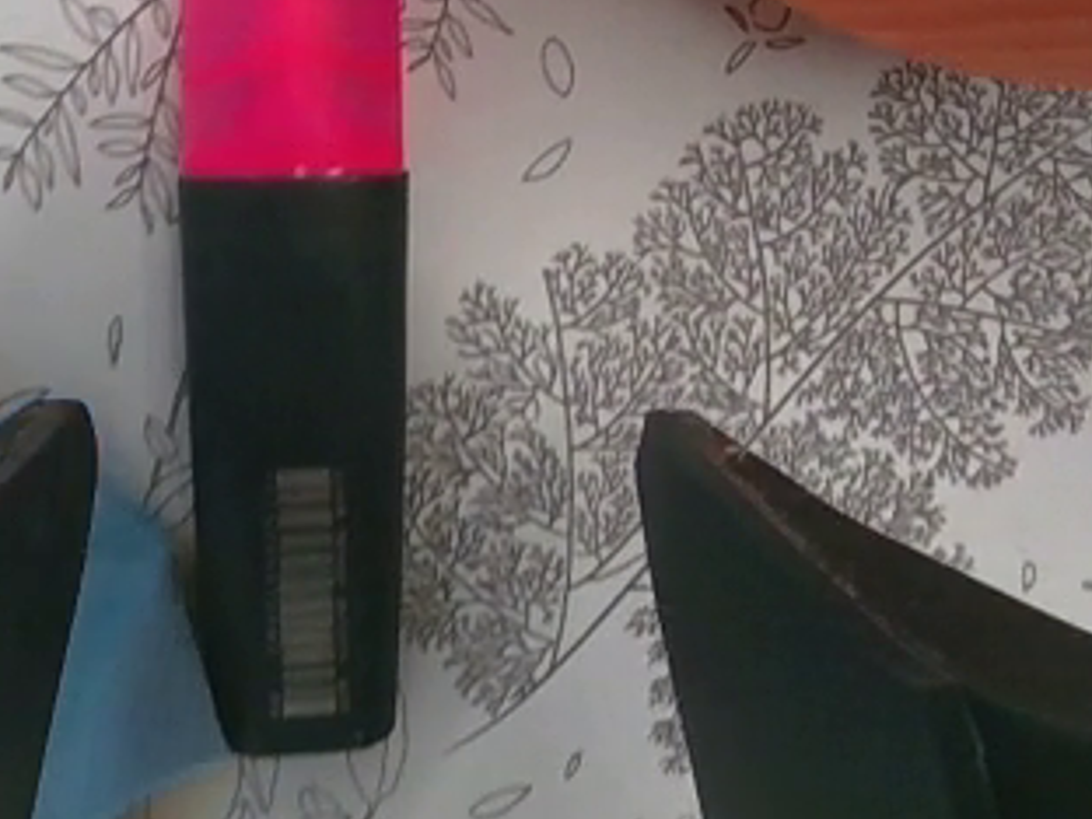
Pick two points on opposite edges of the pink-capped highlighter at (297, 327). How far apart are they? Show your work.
Physical size ≈ 2.6 cm
Edge pixels: (187, 327), (404, 327)
Apparent size = 404 − 187 = 217 px
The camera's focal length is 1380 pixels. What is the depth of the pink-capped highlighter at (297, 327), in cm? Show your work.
Distance = focal length × physical size / apparent size = 1380 × 2.6 / 217 = 16.5 cm
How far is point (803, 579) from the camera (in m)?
0.095
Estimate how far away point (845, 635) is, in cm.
8.7
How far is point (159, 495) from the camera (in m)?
0.177
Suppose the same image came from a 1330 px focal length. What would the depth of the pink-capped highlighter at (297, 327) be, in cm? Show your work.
Distance = focal length × physical size / apparent size = 1330 × 2.6 / 217 = 15.9 cm
